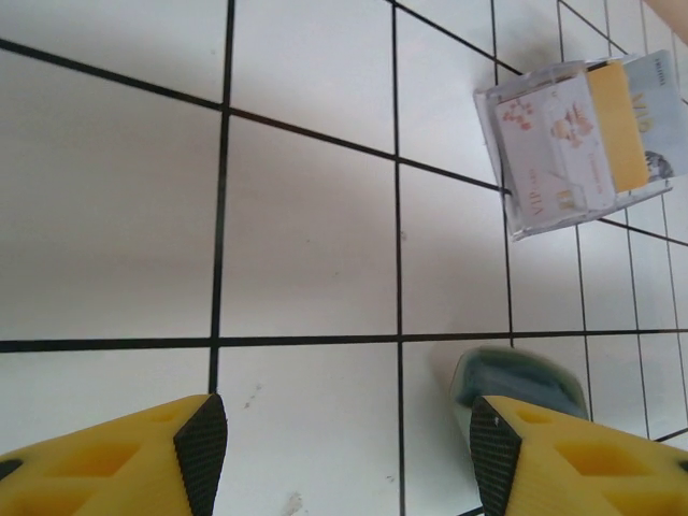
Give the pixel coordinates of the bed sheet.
I'd need a view that shows the bed sheet, and this one doesn't.

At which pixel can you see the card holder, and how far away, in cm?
column 559, row 145, 28 centimeters

